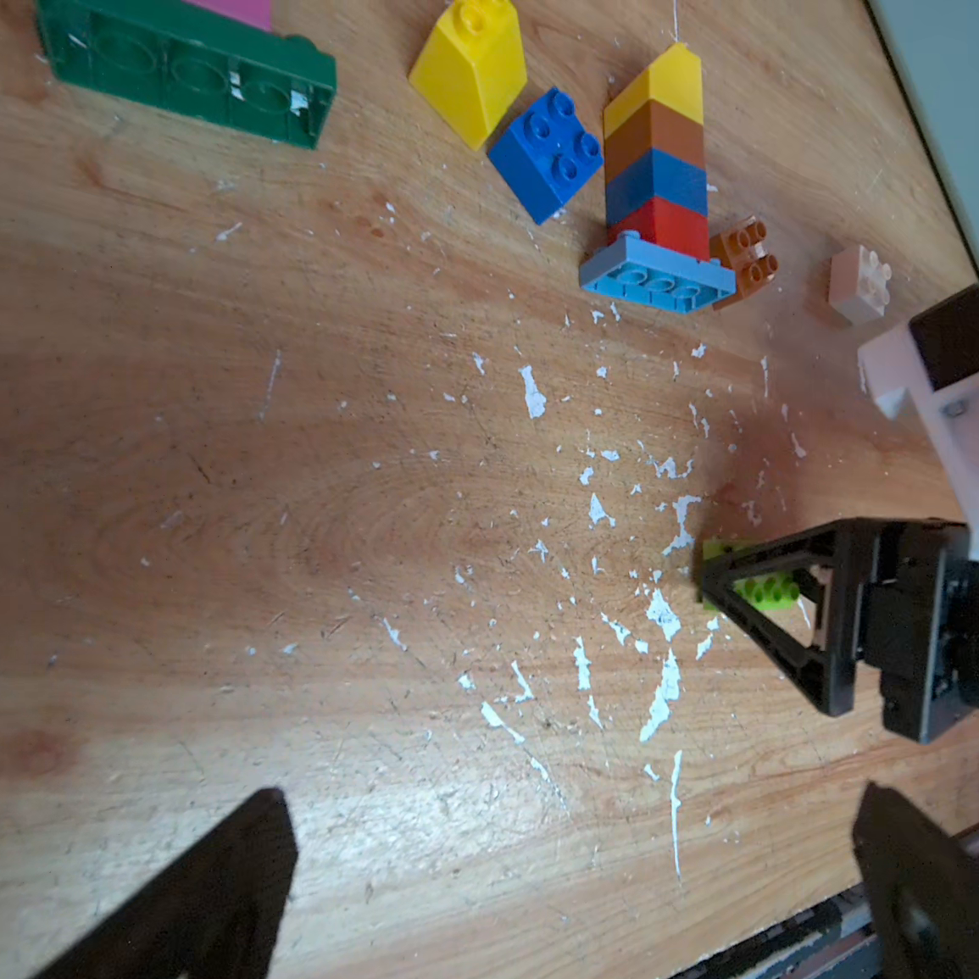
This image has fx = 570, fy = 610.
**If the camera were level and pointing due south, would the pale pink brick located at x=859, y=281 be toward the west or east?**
West.

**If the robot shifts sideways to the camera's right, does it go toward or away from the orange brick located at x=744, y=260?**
Toward.

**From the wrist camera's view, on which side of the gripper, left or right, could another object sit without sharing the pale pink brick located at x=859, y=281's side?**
Left.

